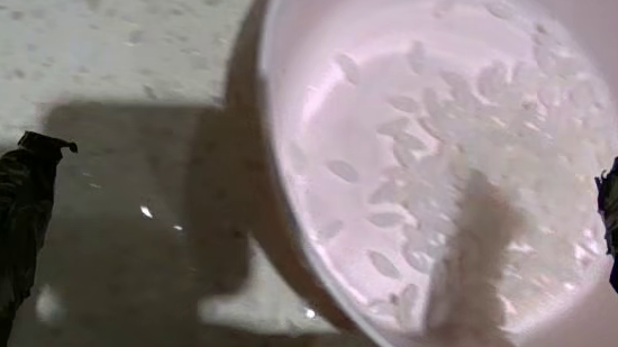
From where the picture was taken, point (320, 19) is about 18.9 centimetres away.
In this image, the depth of point (229, 289) is roughly 18.5 centimetres.
The z-distance from the camera to point (306, 64) is 19.0 centimetres.
